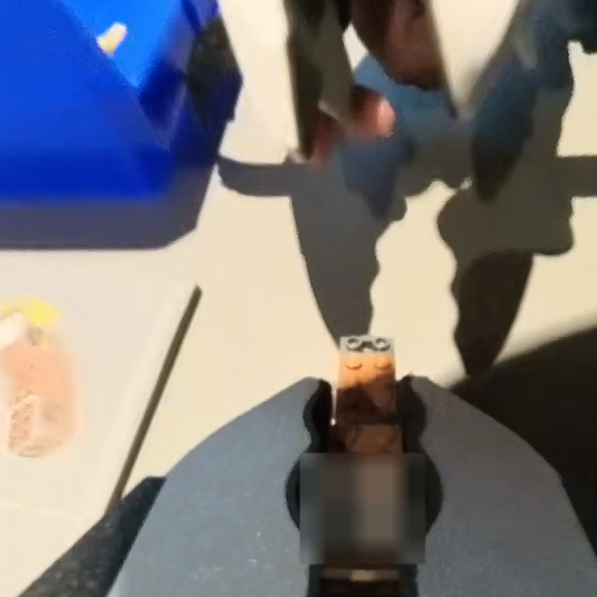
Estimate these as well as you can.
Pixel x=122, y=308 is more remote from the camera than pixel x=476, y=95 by 93 mm.
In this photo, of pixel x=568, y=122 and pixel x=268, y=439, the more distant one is pixel x=568, y=122.
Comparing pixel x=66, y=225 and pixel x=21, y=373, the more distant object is pixel x=66, y=225.
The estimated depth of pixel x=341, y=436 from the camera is 123 mm.
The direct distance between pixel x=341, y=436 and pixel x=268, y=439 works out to 27 mm.
